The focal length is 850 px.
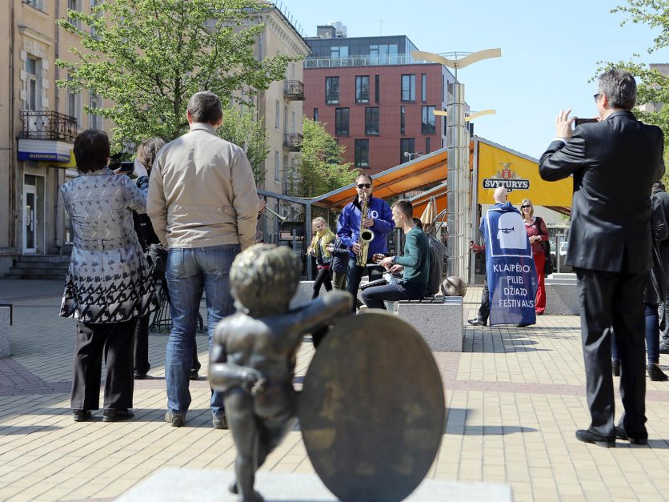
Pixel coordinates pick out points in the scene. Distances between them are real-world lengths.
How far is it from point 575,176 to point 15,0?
86.9ft

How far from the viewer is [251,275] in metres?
2.96

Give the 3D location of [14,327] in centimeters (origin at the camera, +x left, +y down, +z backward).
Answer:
(469, 112, -1246)

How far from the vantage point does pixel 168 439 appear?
517 cm

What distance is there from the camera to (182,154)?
5.37 metres

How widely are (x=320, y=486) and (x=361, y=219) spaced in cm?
682

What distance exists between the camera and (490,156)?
22.7 m

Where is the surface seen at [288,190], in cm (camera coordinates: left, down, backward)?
(324, -428, -6016)

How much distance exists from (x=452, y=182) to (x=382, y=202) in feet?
17.3

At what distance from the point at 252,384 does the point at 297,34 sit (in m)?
59.5

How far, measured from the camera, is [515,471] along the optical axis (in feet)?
14.8

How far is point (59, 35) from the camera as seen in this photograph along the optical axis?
30.4 meters

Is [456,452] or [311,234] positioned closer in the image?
[456,452]

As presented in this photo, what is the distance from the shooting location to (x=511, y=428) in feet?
18.2

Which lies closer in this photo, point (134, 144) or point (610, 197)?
point (610, 197)

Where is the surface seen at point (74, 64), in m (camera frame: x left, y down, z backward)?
(8.11, -5.82, -26.61)

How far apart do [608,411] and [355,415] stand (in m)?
2.53

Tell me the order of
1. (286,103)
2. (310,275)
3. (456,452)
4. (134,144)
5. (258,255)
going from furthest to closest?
1. (286,103)
2. (134,144)
3. (310,275)
4. (456,452)
5. (258,255)

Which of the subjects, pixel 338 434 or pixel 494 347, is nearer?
pixel 338 434

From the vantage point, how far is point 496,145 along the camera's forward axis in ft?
74.1

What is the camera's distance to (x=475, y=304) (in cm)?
1764

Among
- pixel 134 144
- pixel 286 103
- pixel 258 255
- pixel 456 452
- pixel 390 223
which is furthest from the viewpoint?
pixel 286 103

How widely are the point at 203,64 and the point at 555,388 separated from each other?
20008mm
